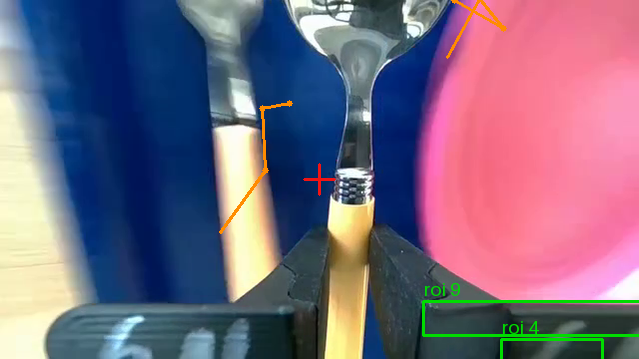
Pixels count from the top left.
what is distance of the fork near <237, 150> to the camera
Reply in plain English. Looks like 0.110m.
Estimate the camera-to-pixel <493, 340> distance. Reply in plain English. It's roughly 0.040m from the lens.
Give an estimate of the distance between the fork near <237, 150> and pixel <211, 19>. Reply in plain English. About 0.041m, straight-line.
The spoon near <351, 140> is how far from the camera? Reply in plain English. It's about 0.089m away.
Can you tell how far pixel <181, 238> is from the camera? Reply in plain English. 0.121m or so.
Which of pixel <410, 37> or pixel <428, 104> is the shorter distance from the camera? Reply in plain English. That would be pixel <410, 37>.
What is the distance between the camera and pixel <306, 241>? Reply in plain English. Close to 0.089m.
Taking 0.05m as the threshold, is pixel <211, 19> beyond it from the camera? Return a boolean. true
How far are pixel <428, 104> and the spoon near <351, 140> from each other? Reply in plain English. Somewhere around 0.061m.
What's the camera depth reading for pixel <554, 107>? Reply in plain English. I'd say 0.155m.
